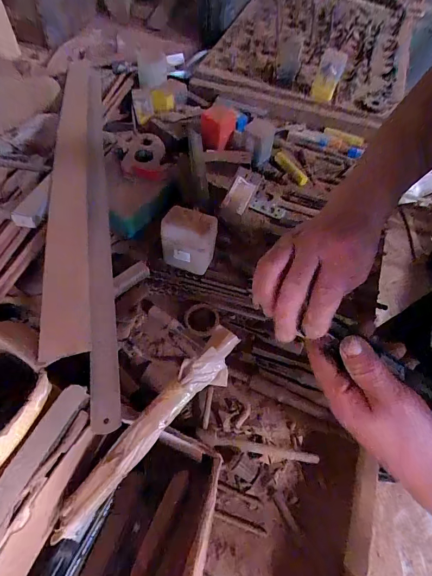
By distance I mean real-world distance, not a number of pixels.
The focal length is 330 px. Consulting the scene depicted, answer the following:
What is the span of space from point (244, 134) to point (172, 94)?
19.3cm

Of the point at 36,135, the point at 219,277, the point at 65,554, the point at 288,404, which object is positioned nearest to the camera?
the point at 65,554

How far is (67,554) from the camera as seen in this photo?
0.325 meters

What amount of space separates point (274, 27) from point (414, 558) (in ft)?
5.318

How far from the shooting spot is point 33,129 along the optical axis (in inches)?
26.05

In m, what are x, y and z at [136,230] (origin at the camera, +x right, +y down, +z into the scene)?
(-0.145, -0.106, 0.600)

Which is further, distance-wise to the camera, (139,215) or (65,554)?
(139,215)

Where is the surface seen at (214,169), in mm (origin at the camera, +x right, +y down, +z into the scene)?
(-4, -241, 668)

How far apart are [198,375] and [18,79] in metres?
0.793

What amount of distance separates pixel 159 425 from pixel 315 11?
127.4 cm

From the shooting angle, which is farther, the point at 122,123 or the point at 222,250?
the point at 122,123

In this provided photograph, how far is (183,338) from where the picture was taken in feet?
1.655

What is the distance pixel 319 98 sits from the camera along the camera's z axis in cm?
78.3

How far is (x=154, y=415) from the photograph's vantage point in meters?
0.327

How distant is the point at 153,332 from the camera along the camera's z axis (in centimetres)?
50.3

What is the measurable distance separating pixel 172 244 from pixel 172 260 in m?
0.037

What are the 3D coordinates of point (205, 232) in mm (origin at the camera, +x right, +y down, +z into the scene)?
(-16, -86, 513)

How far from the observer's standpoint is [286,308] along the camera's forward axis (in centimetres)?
27.0

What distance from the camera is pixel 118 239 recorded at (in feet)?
1.924

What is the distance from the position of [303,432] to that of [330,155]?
0.610 meters

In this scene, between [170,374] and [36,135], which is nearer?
[170,374]

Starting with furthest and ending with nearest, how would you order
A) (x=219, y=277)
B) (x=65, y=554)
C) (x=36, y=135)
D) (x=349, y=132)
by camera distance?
(x=349, y=132), (x=36, y=135), (x=219, y=277), (x=65, y=554)

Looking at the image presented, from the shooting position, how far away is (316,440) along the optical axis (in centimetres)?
43.9
